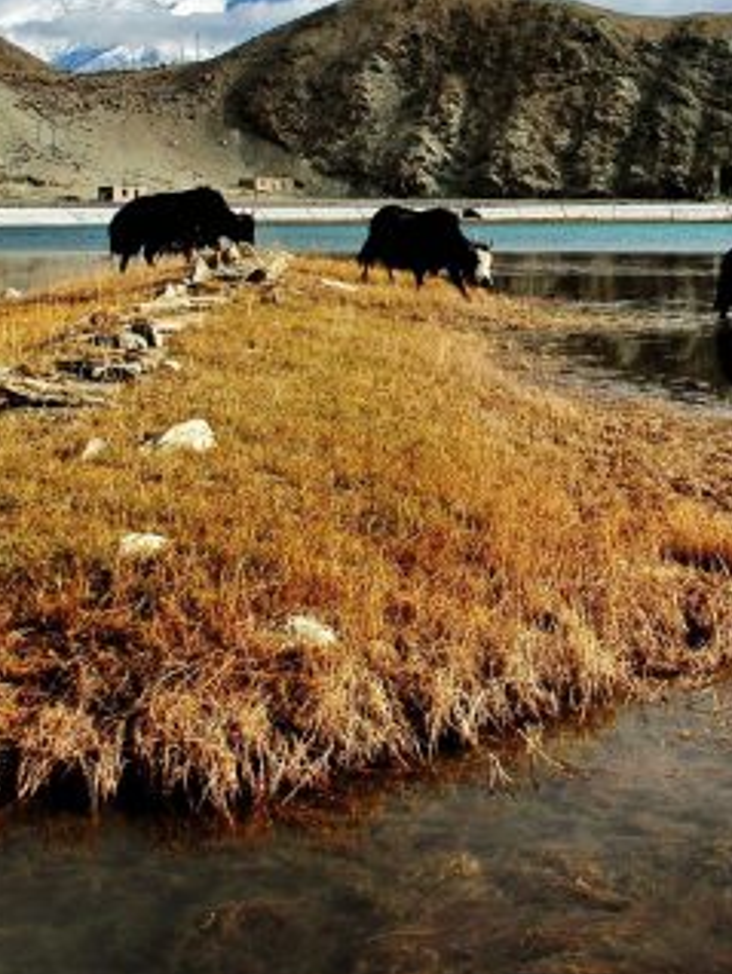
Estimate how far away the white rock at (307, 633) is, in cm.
862.5
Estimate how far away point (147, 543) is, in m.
9.391
